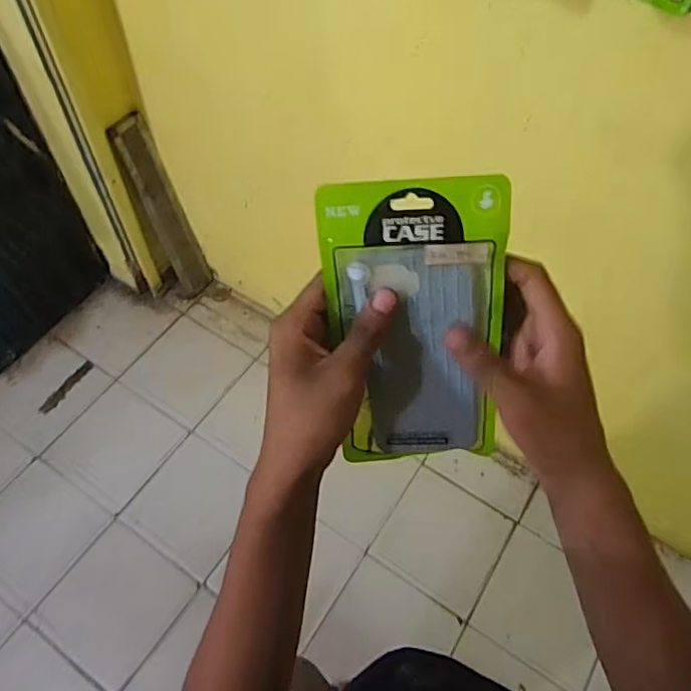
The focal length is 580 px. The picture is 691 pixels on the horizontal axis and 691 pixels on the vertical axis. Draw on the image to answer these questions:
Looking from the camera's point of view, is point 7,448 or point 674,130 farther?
point 7,448

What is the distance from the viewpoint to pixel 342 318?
1.268 ft

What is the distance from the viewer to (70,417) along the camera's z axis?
5.819 feet

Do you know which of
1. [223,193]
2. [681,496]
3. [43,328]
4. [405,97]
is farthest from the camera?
[43,328]

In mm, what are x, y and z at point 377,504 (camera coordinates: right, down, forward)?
(95, 478, 1752)

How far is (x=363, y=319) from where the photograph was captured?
367 mm

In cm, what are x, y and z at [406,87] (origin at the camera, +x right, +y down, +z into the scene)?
(10.8, -46.0, 104.1)

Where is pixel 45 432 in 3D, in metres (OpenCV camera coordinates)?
(-0.893, 0.259, 1.737)

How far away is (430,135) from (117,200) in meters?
0.955

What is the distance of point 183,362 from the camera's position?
6.070 feet

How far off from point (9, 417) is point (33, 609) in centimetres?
57.0

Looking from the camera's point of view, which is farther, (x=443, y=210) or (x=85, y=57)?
(x=85, y=57)

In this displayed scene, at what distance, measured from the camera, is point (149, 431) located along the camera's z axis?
1736mm

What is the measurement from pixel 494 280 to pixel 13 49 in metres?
1.356

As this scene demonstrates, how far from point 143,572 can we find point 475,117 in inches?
52.87

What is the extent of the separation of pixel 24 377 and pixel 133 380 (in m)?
0.328

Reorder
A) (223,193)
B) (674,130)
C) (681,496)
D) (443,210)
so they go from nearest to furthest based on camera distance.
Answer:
(443,210)
(674,130)
(681,496)
(223,193)

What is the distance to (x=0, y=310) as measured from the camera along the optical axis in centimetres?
174.4

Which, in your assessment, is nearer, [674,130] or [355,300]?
[355,300]

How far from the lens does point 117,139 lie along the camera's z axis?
1526 millimetres

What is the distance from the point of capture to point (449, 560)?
64.78 inches

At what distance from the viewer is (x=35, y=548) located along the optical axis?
157.2 cm

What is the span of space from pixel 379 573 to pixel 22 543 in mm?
967
